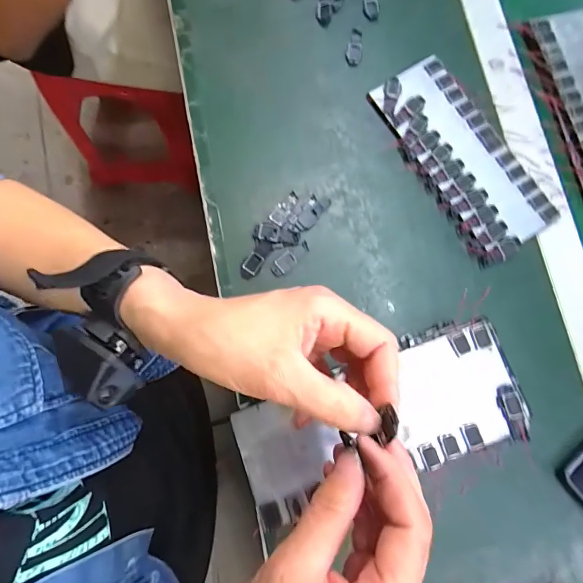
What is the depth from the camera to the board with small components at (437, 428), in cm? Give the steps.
Edges: (244, 468), (511, 371)
Actual span parallel to the image plane ≈ 20.1 cm
Span in the image = √((511 - 244)² + (468 - 371)²) = 284 px
Focal length ≈ 400 px
Depth = focal length · actual span / span in the image = 400 · 20.1 / 284 = 28.3 cm
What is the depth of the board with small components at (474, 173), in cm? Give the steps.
Edges: (394, 75), (523, 244)
Actual span parallel to the image plane ≈ 20.2 cm
Span in the image = √((523 - 394)² + (244 - 75)²) = 213 px
Depth = focal length · actual span / span in the image = 400 · 20.2 / 213 = 37.9 cm
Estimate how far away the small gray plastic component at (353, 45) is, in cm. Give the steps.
Edges: (353, 28), (353, 67)
Actual span parallel to the image plane ≈ 4.0 cm
Span in the image = 67 - 28 = 39 px
Depth = focal length · actual span / span in the image = 400 · 4.0 / 39 = 41.0 cm
